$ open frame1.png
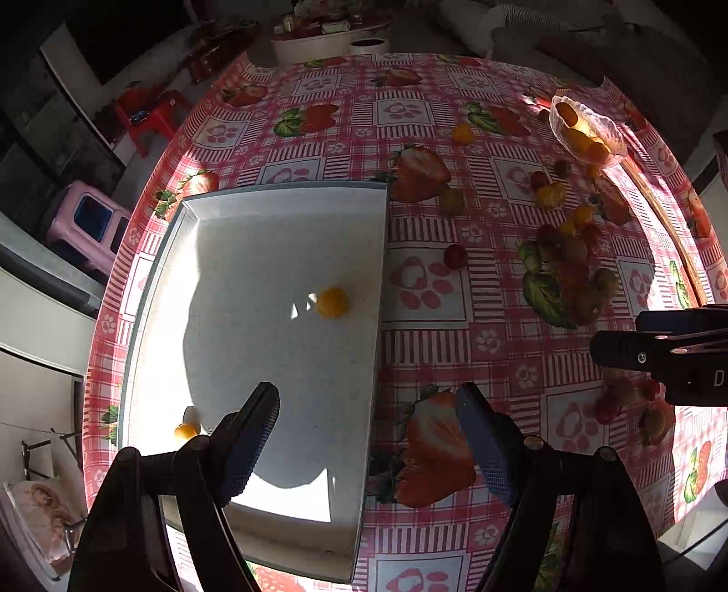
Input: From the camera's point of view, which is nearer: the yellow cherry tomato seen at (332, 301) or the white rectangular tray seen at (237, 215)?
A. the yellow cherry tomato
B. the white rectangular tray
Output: A.
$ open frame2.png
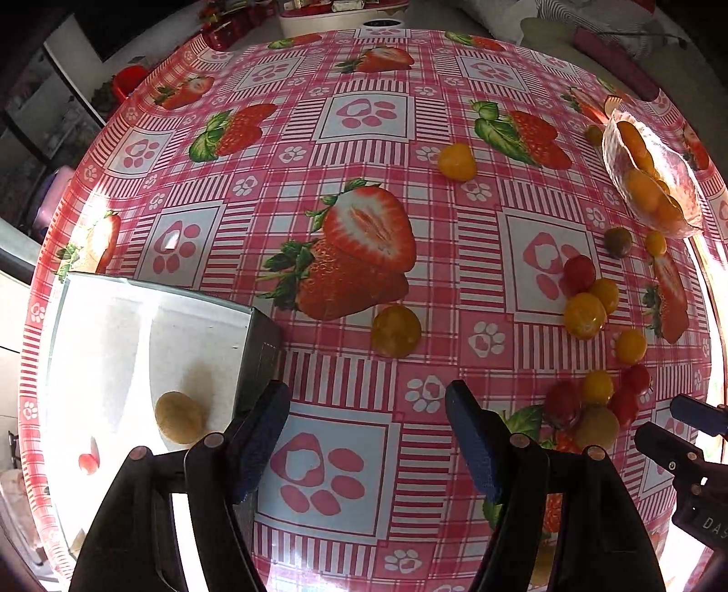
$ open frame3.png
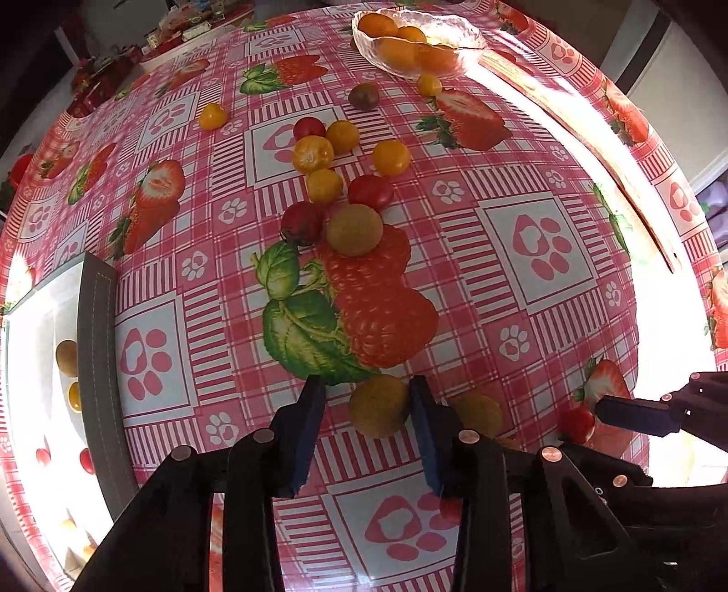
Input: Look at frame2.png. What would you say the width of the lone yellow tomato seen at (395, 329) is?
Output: 2 cm
